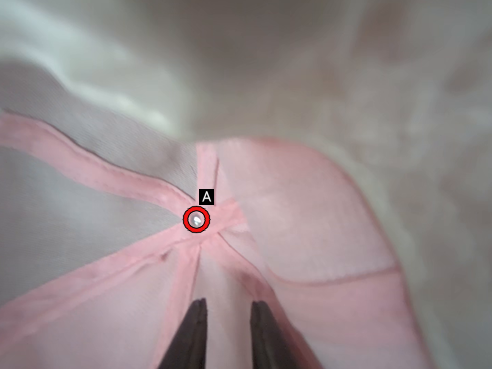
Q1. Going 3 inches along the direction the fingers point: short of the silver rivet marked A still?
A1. Nope.

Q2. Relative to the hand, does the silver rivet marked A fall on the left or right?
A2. left

